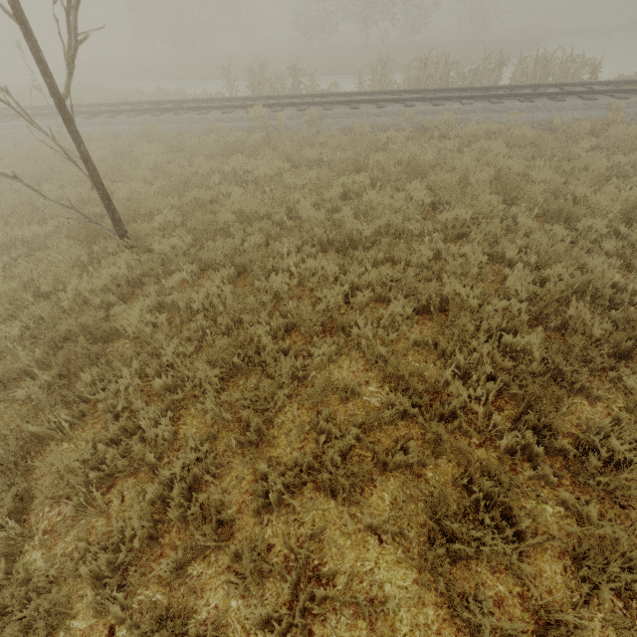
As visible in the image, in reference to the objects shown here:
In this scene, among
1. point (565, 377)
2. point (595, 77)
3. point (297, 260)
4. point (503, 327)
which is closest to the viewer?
point (565, 377)

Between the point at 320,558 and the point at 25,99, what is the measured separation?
26.9 meters

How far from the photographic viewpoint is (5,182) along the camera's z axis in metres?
9.12

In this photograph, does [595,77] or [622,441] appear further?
[595,77]

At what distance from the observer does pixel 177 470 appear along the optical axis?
2871mm

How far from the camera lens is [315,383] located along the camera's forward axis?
362cm

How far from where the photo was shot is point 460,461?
10.6 feet

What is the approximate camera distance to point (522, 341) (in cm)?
389

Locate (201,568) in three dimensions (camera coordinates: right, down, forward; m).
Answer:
(-1.00, 2.13, 2.71)

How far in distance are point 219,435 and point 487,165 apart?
27.9 feet

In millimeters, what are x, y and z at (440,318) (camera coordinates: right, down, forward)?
(1738, 7, 4539)

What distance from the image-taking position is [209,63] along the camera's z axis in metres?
30.4

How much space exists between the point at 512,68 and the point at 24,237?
28875mm

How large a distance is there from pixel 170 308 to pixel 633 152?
11027mm

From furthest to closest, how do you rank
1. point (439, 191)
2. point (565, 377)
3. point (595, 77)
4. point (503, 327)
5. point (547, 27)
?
point (547, 27)
point (595, 77)
point (439, 191)
point (503, 327)
point (565, 377)

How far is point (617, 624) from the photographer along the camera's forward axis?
2.29 meters

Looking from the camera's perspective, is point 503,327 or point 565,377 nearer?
point 565,377

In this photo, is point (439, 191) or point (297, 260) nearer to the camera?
point (297, 260)

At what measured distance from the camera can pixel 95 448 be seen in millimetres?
3467

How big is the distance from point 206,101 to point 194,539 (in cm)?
1633

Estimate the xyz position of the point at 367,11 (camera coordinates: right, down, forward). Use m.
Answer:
(3.63, -22.63, 23.47)

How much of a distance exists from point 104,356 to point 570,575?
5.31m

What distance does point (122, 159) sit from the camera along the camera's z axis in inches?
392
